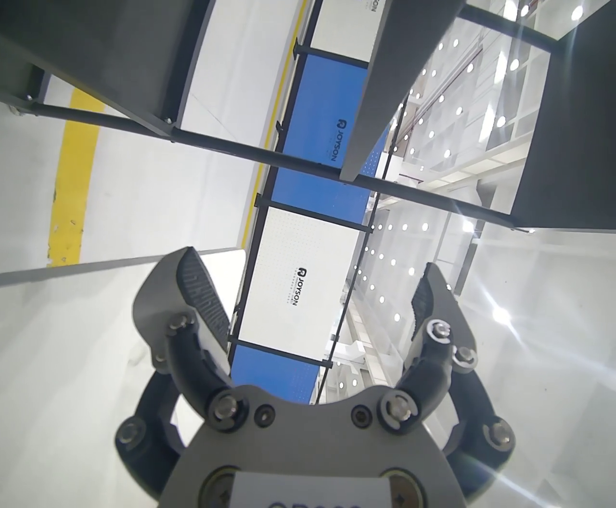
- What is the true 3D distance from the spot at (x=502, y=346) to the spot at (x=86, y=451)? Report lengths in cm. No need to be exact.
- 590cm
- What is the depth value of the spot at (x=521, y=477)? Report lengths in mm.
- 3196mm
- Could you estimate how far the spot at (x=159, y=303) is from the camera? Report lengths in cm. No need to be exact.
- 8cm
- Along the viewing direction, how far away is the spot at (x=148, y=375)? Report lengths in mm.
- 204mm
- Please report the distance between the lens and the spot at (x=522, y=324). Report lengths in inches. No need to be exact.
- 157in
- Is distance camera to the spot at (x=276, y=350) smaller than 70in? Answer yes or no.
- no
